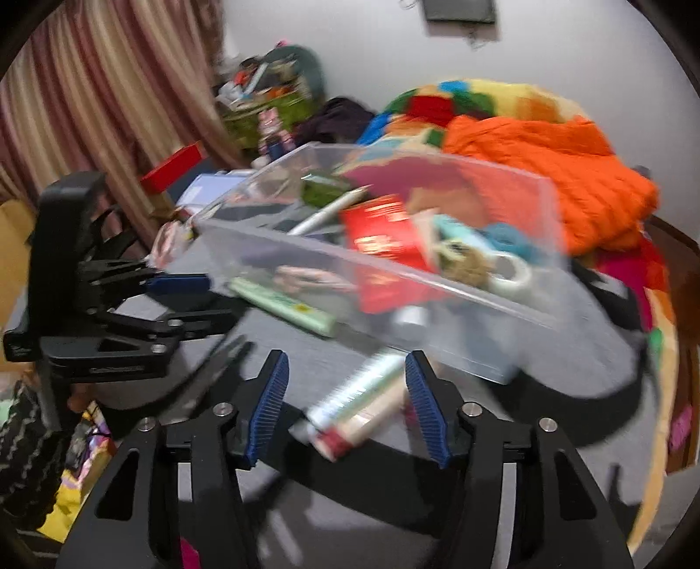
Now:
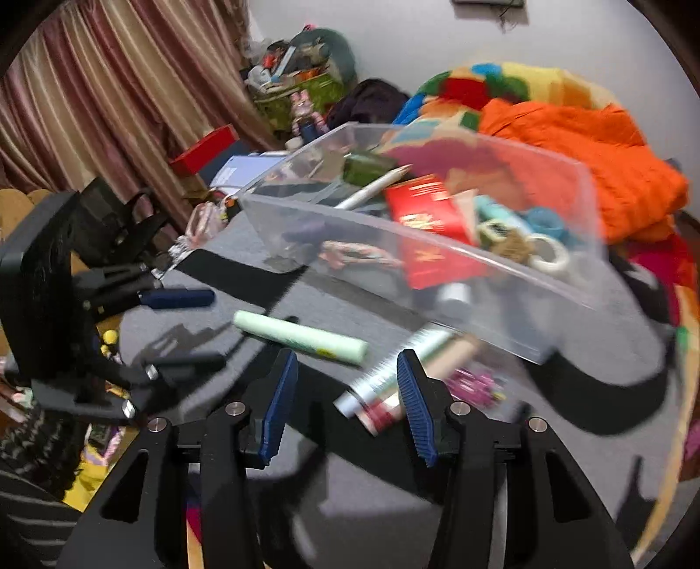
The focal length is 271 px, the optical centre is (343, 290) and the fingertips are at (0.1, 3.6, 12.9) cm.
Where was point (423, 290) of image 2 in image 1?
[377, 314]
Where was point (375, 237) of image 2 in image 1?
[328, 262]
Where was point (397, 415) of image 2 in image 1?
[355, 440]
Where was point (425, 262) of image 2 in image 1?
[379, 286]
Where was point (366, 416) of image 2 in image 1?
[322, 443]
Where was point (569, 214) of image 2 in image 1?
[532, 229]
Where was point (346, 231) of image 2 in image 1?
[299, 256]
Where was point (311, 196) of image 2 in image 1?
[269, 219]
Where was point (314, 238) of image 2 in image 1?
[269, 263]
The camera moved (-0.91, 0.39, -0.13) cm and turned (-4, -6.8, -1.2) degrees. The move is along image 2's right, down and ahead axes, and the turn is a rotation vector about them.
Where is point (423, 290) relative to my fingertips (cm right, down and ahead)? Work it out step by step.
Match in image 1: (377, 314)
Lens distortion: too large to triangulate
Depth by eye ≈ 15.4 cm
Right of the camera ≈ 4.7 cm
Down from the camera ≈ 0.0 cm
From the fingertips = (right, down, depth) - fingertips = (4.7, 0.0, 15.4) - (0.1, 3.6, 12.9) = (4.6, -3.6, 2.5) cm
Would the fingertips close on that exact spot? no
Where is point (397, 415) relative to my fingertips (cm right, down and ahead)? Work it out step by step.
Match in image 1: (355, 440)
Lens distortion: too large to triangulate
Depth by eye ≈ 13.3 cm
Right of the camera ≈ 2.9 cm
Down from the camera ≈ 6.7 cm
From the fingertips = (right, down, depth) - fingertips = (2.9, 6.7, 13.3) - (0.1, 3.6, 12.9) = (2.8, 3.1, 0.4) cm
Would the fingertips close on that exact spot? no
